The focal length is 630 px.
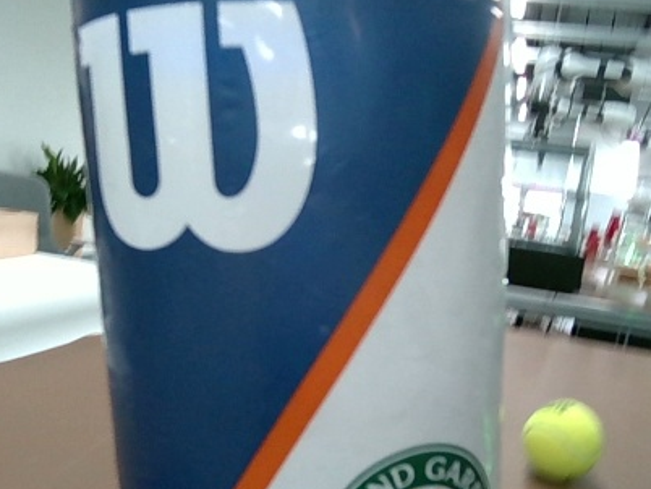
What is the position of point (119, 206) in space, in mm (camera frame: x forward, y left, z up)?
(80, 25, 5)

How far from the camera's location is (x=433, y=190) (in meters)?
0.08

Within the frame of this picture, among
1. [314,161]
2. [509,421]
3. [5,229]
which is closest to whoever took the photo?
[314,161]

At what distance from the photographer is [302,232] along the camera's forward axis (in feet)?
0.24

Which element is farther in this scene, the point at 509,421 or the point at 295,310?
the point at 509,421

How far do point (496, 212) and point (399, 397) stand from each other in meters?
0.03

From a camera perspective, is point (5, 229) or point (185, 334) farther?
point (5, 229)

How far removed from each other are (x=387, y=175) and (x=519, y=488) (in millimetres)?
499

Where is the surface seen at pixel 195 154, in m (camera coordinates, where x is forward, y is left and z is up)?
(0.074, 0.015, 0.010)

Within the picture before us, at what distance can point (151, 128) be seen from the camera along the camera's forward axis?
76 millimetres

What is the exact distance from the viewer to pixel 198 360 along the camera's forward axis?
0.08 metres

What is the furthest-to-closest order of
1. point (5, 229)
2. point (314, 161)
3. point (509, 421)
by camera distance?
1. point (5, 229)
2. point (509, 421)
3. point (314, 161)

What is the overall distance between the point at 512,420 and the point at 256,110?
0.67 m

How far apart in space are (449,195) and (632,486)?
21.96 inches

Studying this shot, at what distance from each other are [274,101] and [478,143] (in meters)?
0.03

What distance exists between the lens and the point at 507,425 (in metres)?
0.65

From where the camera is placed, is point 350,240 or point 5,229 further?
point 5,229

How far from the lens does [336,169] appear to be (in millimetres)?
72

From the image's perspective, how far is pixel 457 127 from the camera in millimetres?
77

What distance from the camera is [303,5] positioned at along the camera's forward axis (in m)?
0.07

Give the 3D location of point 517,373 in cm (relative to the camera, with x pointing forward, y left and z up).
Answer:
(86.5, -27.3, -18.3)

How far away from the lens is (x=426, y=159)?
75 millimetres
